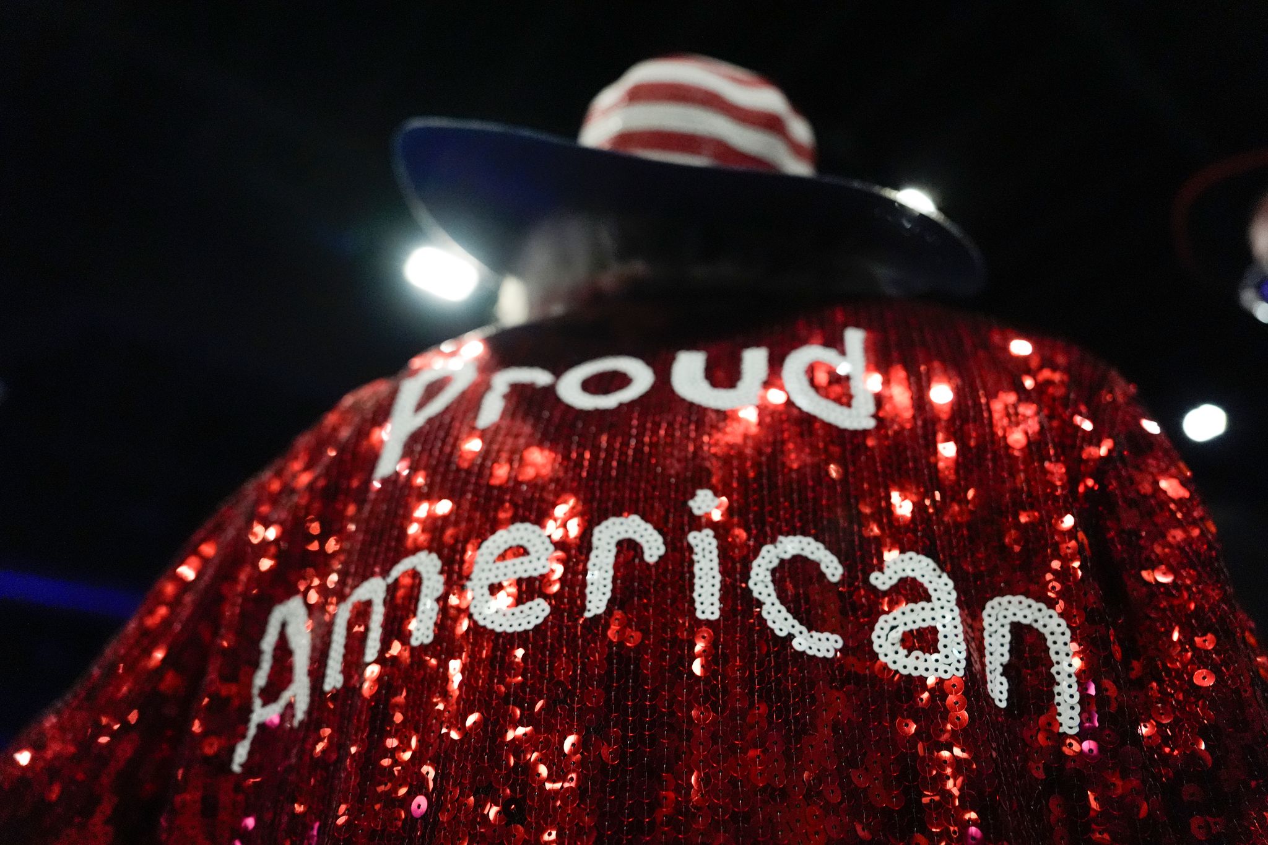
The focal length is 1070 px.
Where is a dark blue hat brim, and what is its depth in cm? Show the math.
Pixel: (587, 179)
Edge pixels: (400, 164), (972, 244)
Size in the image = sqrt((972 - 400)^2 + (244 - 164)^2) = 578 px
Real size ≈ 37.8 cm
Depth = focal length * real size / size in the image = 1070 * 37.8 / 578 = 70.0 cm
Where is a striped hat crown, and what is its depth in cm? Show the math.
Pixel: (701, 117)
Edge pixels: (592, 101), (813, 134)
Size in the image = sqrt((813 - 592)^2 + (134 - 101)^2) = 223 px
Real size ≈ 16.1 cm
Depth = focal length * real size / size in the image = 1070 * 16.1 / 223 = 77.3 cm
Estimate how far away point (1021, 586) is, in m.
0.519
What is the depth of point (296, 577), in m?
0.633
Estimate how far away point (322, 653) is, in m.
0.584
